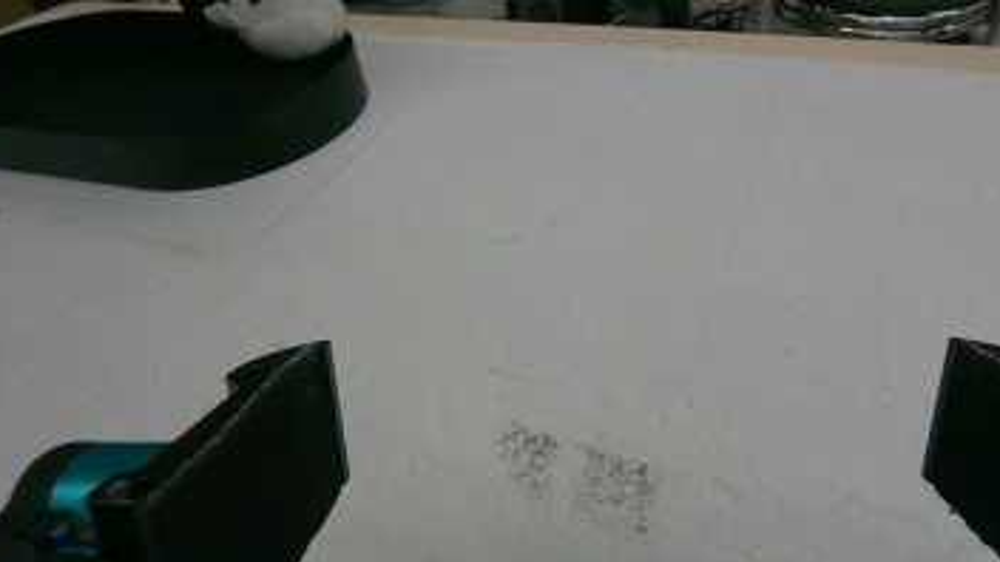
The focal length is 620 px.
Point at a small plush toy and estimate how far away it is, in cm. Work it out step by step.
Pixel: (291, 29)
Edges: (231, 29), (345, 29)
Span in pixels = 345 - 231 = 114 px
Actual span: about 6.6 cm
Depth = focal length * actual span / span in pixels = 620 * 6.6 / 114 = 35.9 cm
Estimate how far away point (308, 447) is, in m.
0.082
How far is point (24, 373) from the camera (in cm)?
23.1
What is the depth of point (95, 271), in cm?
27.3
